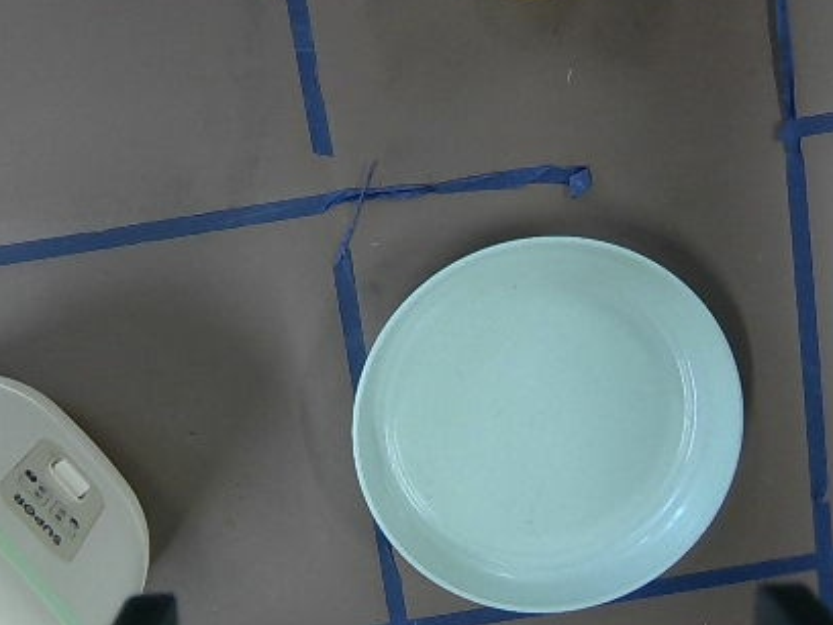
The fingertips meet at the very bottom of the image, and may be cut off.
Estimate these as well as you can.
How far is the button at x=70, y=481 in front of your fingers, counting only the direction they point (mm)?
258 mm
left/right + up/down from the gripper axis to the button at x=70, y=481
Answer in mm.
left by 156 mm, down by 67 mm
